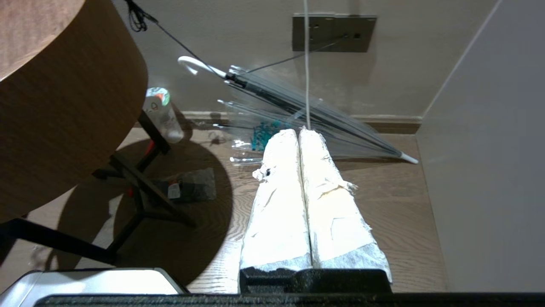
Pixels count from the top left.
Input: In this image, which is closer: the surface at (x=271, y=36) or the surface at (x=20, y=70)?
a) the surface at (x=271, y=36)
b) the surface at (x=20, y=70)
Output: b
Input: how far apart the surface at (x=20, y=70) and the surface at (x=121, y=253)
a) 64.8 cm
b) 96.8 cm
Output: a
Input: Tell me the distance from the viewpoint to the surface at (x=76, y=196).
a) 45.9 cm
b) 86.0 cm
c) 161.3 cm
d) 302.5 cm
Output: b
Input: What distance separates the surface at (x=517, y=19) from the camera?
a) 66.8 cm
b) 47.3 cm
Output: b
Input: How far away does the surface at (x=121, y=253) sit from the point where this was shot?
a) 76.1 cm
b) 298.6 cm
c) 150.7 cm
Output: a
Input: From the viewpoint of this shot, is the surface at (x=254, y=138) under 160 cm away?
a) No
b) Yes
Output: b
